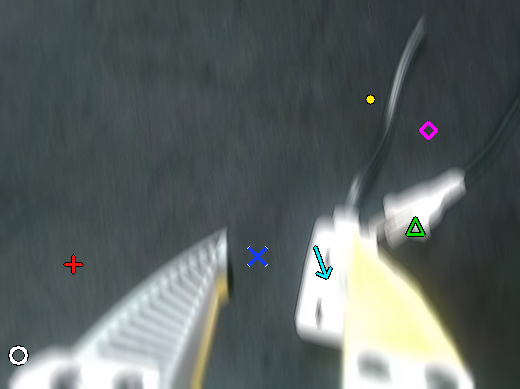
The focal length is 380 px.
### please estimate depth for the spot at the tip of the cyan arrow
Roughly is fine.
The camera is separated from the spot at the tip of the cyan arrow by 16 centimeters.

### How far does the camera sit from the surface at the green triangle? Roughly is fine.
The camera sees the surface at the green triangle at a depth of 17 centimeters.

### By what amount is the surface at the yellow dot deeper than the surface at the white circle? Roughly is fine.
The extra depth of the surface at the yellow dot over the surface at the white circle is 4 centimeters.

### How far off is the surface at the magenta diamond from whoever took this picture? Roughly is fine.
The surface at the magenta diamond appears at a camera distance of 20 centimeters.

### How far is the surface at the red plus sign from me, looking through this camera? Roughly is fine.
The camera depth at the surface at the red plus sign is 18 centimeters.

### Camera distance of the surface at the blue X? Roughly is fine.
The camera sees the surface at the blue X at a depth of 18 centimeters.

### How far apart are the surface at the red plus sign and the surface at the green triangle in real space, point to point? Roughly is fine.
The actual distance between the surface at the red plus sign and the surface at the green triangle is close to 16 centimeters.

